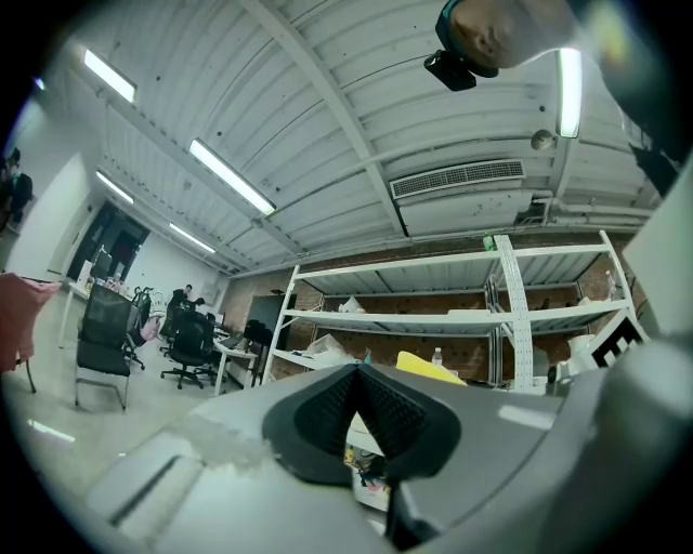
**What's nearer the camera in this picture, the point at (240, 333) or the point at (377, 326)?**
the point at (377, 326)

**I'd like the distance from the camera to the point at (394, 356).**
1.5 m

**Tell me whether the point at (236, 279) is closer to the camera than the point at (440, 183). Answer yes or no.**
no

